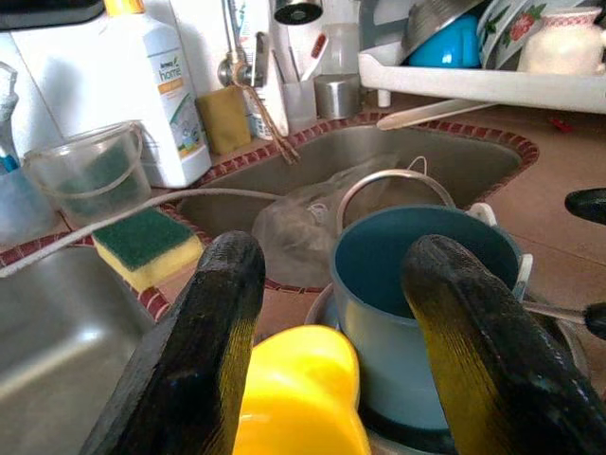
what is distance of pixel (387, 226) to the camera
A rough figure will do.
Maybe 20 cm.
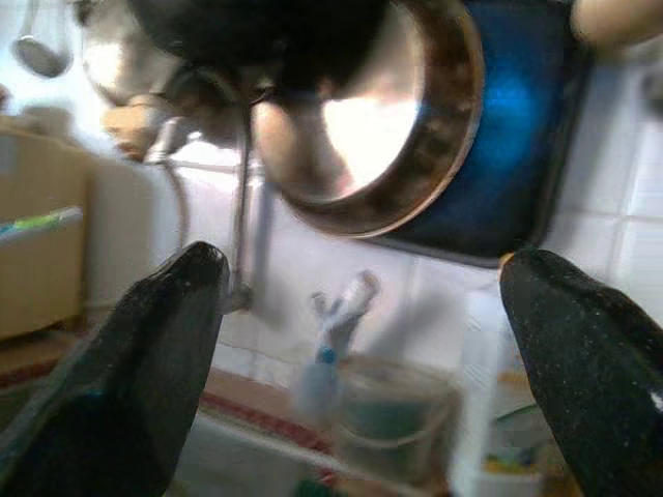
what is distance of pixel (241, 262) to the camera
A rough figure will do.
Maybe 53 cm.
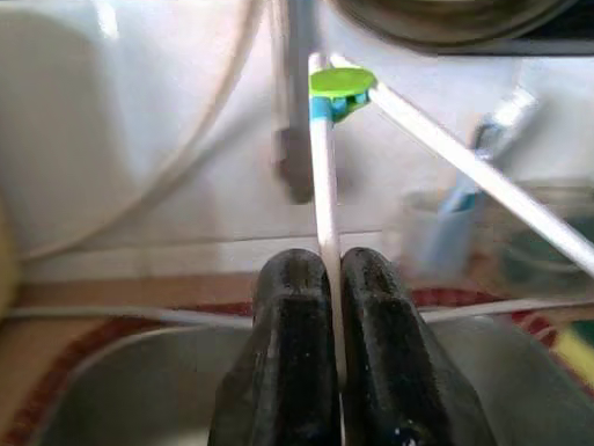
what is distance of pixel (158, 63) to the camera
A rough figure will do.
Maybe 42 cm.
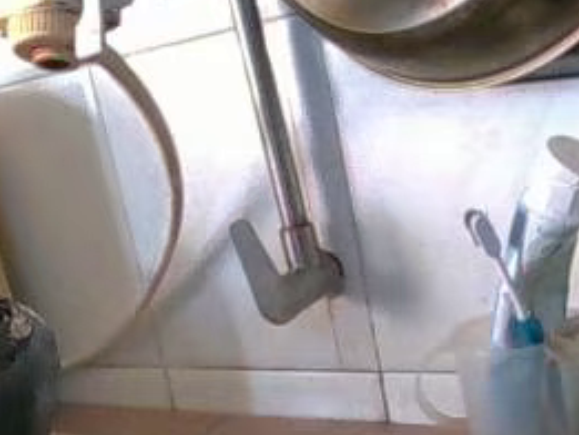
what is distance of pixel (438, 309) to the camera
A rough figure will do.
Maybe 56 cm.
